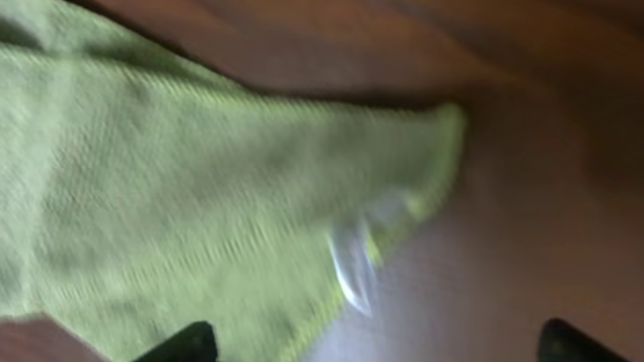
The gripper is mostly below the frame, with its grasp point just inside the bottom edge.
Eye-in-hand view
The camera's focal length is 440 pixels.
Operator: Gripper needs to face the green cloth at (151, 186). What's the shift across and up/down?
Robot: 8.4 cm to the left, then 0.5 cm up
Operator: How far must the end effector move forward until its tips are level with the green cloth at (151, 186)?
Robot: about 8.0 cm
